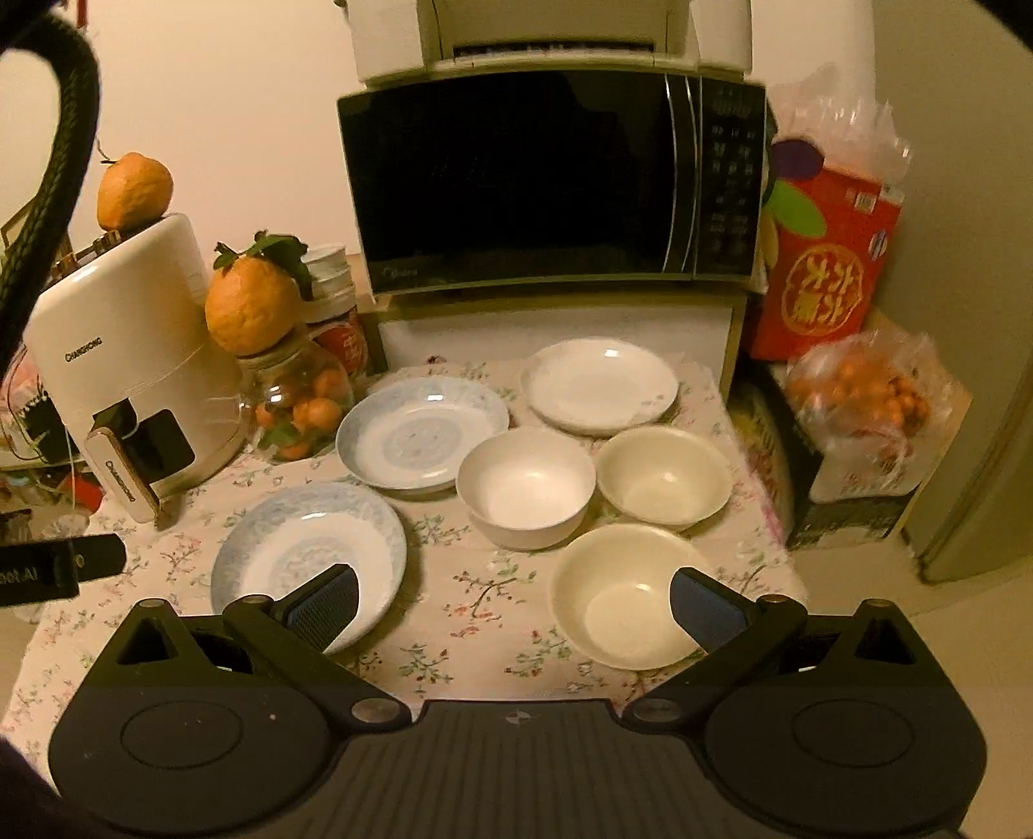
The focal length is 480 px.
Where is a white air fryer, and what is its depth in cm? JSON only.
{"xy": [123, 362], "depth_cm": 33.3}
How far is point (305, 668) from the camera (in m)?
0.063
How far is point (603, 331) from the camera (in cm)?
57.2
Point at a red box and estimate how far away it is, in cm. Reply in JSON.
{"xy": [822, 265], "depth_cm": 57.0}
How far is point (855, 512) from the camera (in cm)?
62.1
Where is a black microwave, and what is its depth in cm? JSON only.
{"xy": [548, 181], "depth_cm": 40.8}
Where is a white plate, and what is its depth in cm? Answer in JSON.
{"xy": [600, 384], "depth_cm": 52.5}
